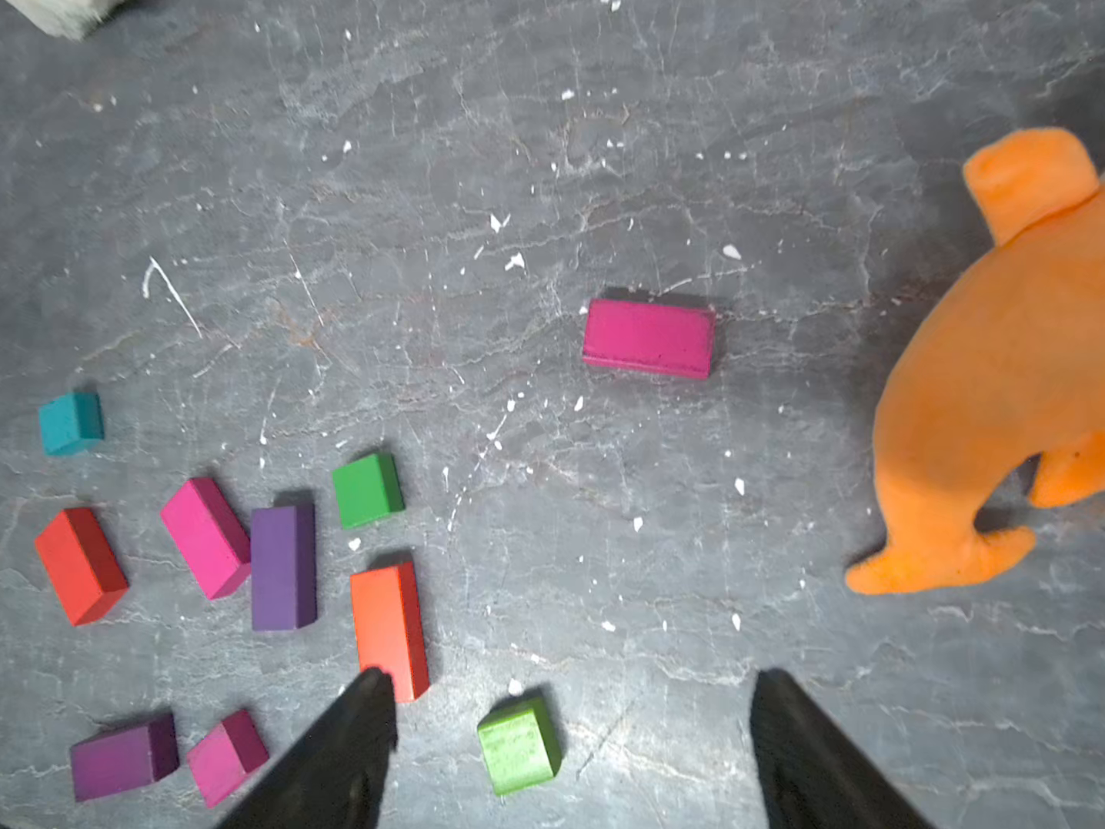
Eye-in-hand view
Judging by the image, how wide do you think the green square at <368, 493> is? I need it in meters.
0.033 meters.
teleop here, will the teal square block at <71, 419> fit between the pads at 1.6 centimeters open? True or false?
False.
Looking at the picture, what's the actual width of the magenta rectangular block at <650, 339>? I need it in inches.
1.2 inches.
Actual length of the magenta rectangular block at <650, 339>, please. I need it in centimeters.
6.0 centimeters.
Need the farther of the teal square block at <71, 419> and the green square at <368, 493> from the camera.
The teal square block.
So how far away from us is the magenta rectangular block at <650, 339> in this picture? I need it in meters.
0.244 meters.
